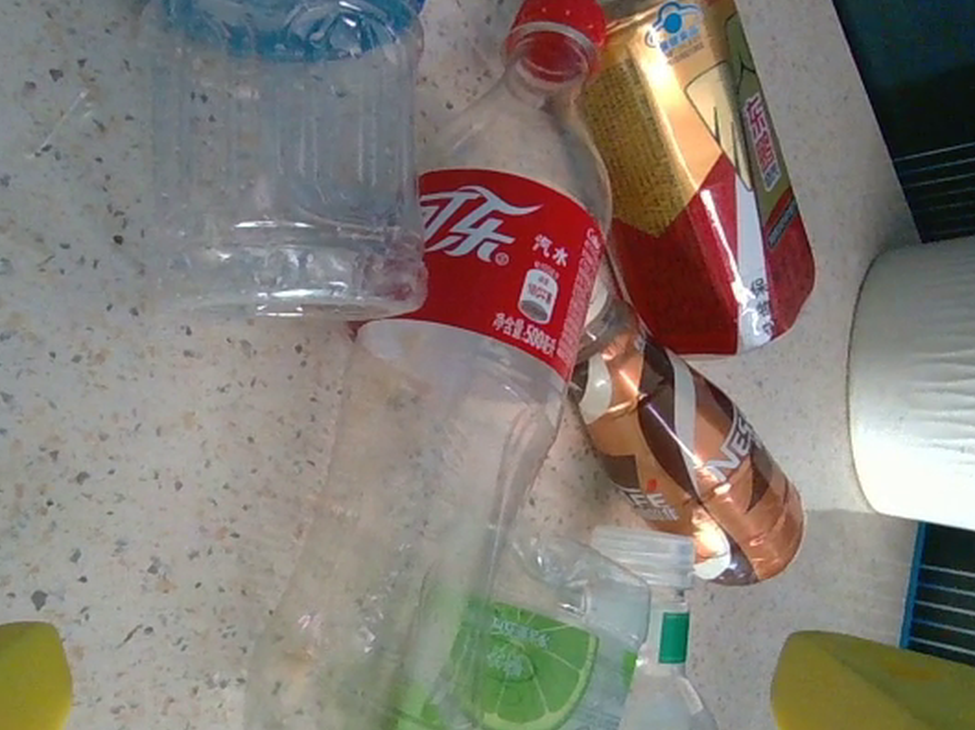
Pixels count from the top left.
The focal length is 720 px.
Which direction should the brown bottle at (686, 448) be pushed, away from the camera or toward the camera, so it ends up the same distance from the lens as the blue bottle at (281, 144)? -> Toward the camera
If this photo were flipped upside down, would the blue bottle at (281, 144) appear below the cola bottle at (446, 421)? -> Yes
Nudge the blue bottle at (281, 144) a little leftward in the picture: are the cola bottle at (446, 421) and the blue bottle at (281, 144) then further apart or closer together? -> Further apart
To nest the red-and-gold bottle at (695, 163) onto the blue bottle at (281, 144), which horizontal direction must the red-and-gold bottle at (695, 163) move as the camera sees it: left or right? -> Left
Scanning sideways across the image, starting from which edge, right or left, would the brown bottle at (686, 448) turn up later? -> Left
To bring the cola bottle at (446, 421) horizontally closer to the red-and-gold bottle at (695, 163), is moving it rightward in the image the wrong way? -> No
